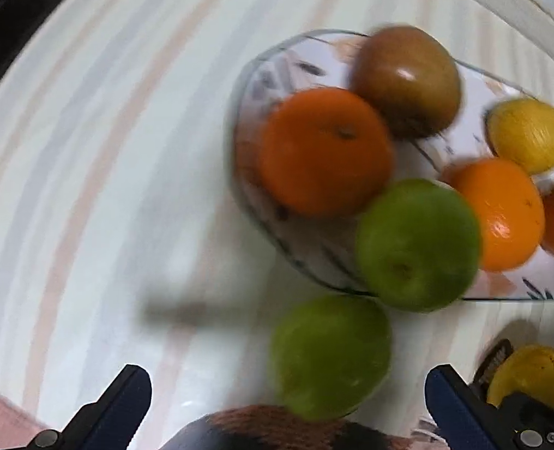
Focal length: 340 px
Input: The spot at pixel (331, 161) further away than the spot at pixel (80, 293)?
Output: Nope
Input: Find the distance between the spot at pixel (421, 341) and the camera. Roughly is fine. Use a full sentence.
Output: From where the picture was taken, the spot at pixel (421, 341) is about 172mm away.
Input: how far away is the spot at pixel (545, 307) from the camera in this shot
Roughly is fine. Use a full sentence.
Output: The distance between the camera and the spot at pixel (545, 307) comes out to 185mm.
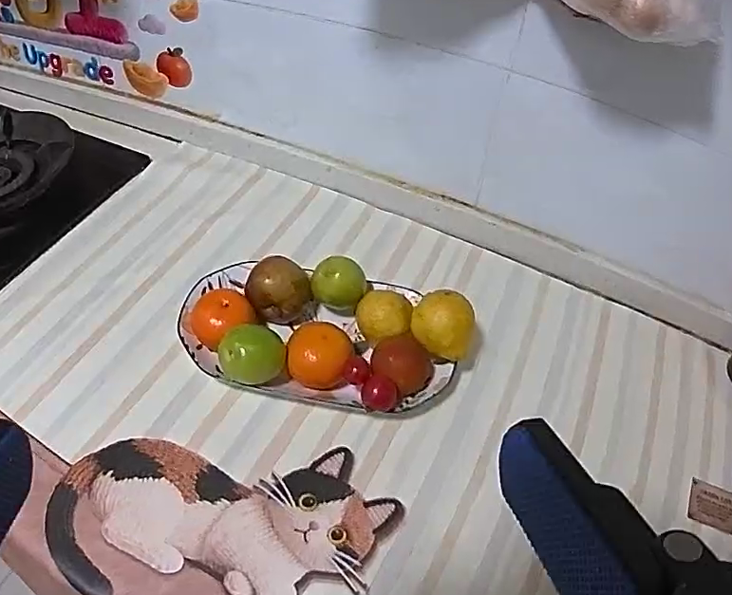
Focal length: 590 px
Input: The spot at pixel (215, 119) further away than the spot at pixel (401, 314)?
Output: Yep
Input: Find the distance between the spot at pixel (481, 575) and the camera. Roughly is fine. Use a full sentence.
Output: From where the picture was taken, the spot at pixel (481, 575) is about 452mm away.
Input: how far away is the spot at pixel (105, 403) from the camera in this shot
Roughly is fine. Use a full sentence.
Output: The distance between the camera and the spot at pixel (105, 403) comes out to 508mm.
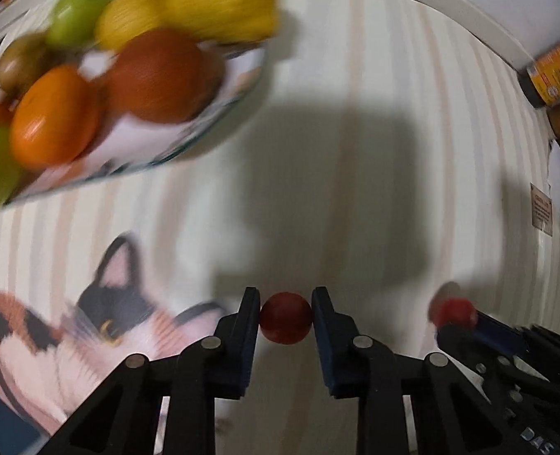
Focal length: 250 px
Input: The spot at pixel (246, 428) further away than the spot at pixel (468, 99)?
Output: Nope
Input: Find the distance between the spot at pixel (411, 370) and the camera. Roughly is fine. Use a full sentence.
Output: From where the picture was taken, the spot at pixel (411, 370) is about 66mm away.
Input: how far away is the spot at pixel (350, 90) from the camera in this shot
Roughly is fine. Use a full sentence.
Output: The distance between the camera and the spot at pixel (350, 90) comes out to 156mm.
